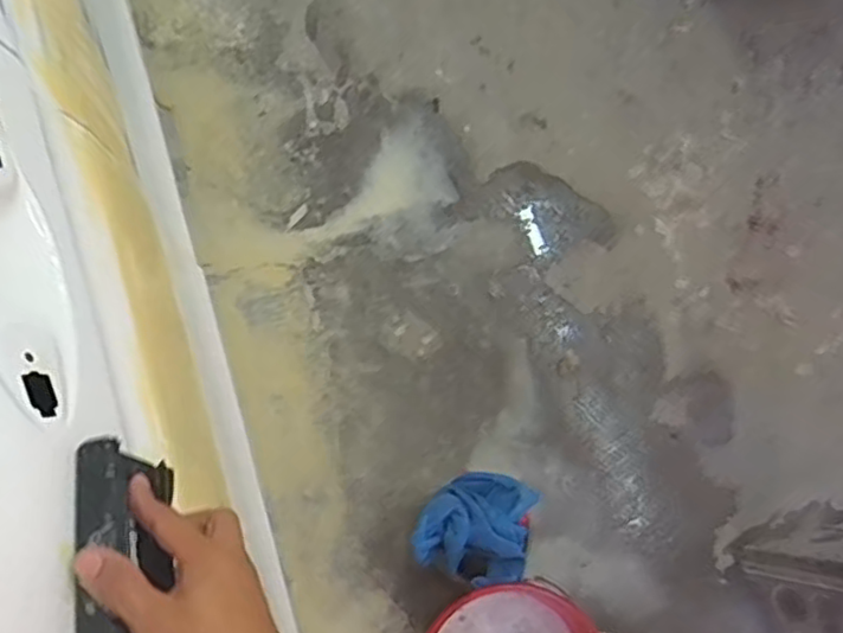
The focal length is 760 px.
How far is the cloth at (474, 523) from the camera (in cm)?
109.7
